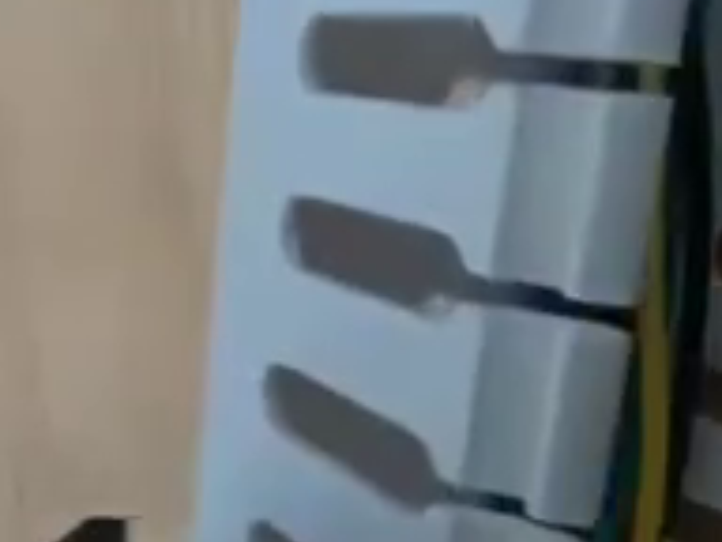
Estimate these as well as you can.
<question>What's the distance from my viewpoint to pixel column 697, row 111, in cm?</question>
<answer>Around 12.1 cm.</answer>
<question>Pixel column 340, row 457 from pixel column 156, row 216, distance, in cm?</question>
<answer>Around 9.9 cm.</answer>
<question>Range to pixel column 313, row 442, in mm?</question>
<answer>Around 96 mm.</answer>
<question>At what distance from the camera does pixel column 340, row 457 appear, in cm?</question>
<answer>Around 9.3 cm.</answer>
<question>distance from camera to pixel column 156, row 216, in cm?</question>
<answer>Around 18.5 cm.</answer>
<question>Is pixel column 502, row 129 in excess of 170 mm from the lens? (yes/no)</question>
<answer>No.</answer>
